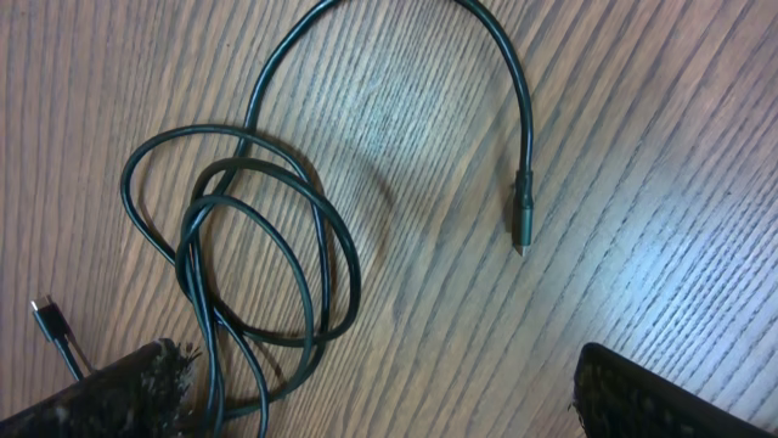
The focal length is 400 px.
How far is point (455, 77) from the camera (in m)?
0.183
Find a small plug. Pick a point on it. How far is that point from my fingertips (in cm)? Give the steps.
Where the fingertips would meet: pixel (384, 361), depth: about 9.5 cm
Small plug: pixel (523, 187), depth: about 18.2 cm
Forward = object depth - fingertip depth = 18.2 - 9.5 = 8.7 cm
Right of the fingertips: about 6.4 cm
Down from the fingertips: about -4.8 cm
Straight-line distance = sqrt(forward^2 + right^2 + down^2) = sqrt(8.7^2 + 6.4^2 + (-4.8)^2) = 11.8 cm
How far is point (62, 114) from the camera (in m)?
0.230
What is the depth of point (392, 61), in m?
0.187
